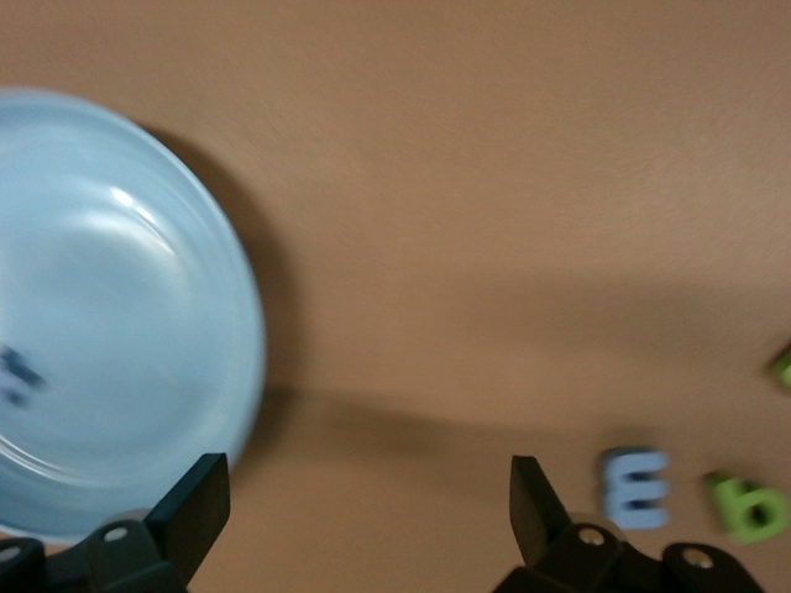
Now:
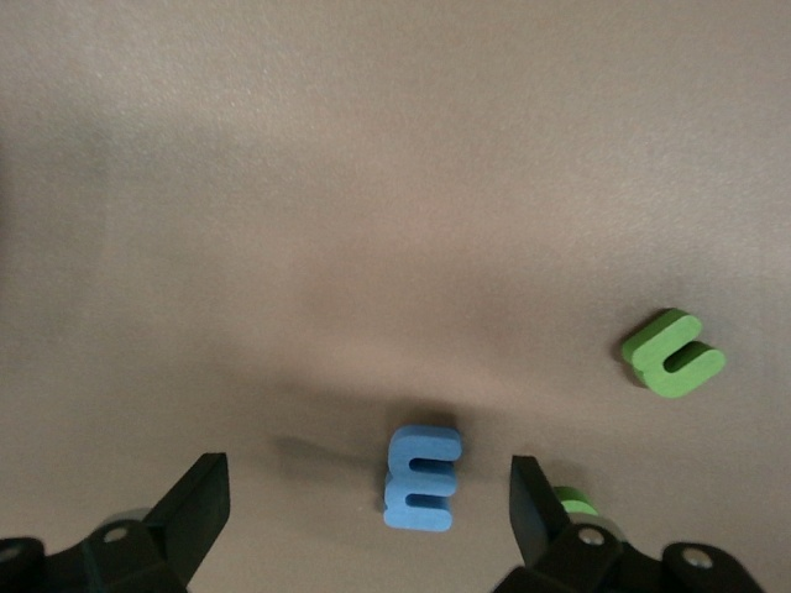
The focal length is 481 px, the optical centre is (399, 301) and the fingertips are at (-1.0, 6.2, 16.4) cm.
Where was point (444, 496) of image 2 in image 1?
[657, 498]
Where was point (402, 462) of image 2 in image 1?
[618, 477]
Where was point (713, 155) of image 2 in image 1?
out of view
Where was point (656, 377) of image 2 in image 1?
out of view
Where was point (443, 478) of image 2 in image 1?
[654, 485]
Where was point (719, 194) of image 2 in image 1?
out of view
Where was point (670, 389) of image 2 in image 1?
out of view
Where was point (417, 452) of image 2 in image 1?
[630, 468]
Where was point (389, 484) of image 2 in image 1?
[609, 495]
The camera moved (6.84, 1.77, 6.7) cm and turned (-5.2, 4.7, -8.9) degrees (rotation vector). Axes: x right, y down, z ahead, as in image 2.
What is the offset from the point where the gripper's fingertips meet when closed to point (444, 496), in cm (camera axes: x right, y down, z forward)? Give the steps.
In image 1: (657, 498)
Lens distortion: small
Corrected for the turn = (657, 498) rotated by (5.2, -4.7, 8.9) degrees = (573, 474)
Disparity in x = 573 − 444 = 129 px
Pixels from centre = 573 − 399 = 174 px
Depth = (focal length × move right − pixels from centre × move ahead) ÷ disparity = (481 × 6.84 − 174 × 6.7) ÷ 129 = (3290.04 − 1165.8) ÷ 129 = 2124.24 ÷ 129 = 16.5 cm
Right of the camera = (x − centre x) × depth ÷ focal length = (444 − 399) × 16.5 ÷ 481 = 1.5 cm
Down from the camera = (y − centre y) × depth ÷ focal length = (496 − 301) × 16.5 ÷ 481 = 6.7 cm
Offset = (right, down, depth) − fingertips = (1.5, 6.7, 16.5) − (-1.0, 6.2, 16.4) = (2.5, 0.5, 0.1) cm
Would closing now pinch that exact spot? maybe
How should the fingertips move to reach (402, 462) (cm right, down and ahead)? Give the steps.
In image 1: (618, 477)
Lens distortion: small
Corrected for the turn = (618, 477) rotated by (5.2, -4.7, 8.9) degrees = (542, 451)
Disparity in x = 542 − 402 = 140 px
Pixels from centre = 542 − 399 = 143 px
Depth = (focal length × move right − pixels from centre × move ahead) ÷ disparity = (481 × 6.84 − 143 × 6.7) ÷ 140 = (3290.04 − 958.1) ÷ 140 = 2331.94 ÷ 140 = 16.7 cm
Right of the camera = (x − centre x) × depth ÷ focal length = (402 − 399) × 16.7 ÷ 481 = 0.1 cm
Down from the camera = (y − centre y) × depth ÷ focal length = (462 − 301) × 16.7 ÷ 481 = 5.6 cm
Offset = (right, down, depth) − fingertips = (0.1, 5.6, 16.7) − (-1.0, 6.2, 16.4) = (1.1, -0.6, 0.3) cm
Would closing now pinch that exact spot? yes
